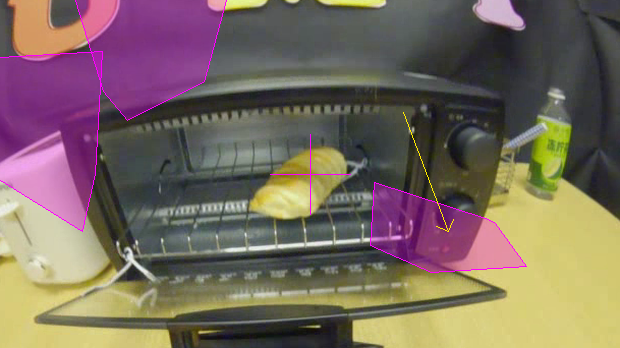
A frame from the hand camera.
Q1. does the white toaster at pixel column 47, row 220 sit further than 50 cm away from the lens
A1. No

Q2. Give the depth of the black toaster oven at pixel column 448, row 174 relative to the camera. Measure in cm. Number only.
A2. 24.1

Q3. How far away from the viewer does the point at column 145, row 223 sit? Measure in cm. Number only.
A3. 27.4

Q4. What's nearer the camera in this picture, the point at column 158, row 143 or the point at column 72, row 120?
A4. point at column 72, row 120

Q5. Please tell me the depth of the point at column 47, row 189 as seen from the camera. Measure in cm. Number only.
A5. 22.4

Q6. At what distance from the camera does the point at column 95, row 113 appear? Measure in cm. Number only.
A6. 19.0

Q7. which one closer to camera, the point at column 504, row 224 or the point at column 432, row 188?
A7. point at column 432, row 188

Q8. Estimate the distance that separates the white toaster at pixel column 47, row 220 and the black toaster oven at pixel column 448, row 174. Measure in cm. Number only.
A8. 35.1

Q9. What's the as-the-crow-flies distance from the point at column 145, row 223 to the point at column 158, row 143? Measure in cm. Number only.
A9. 11.7

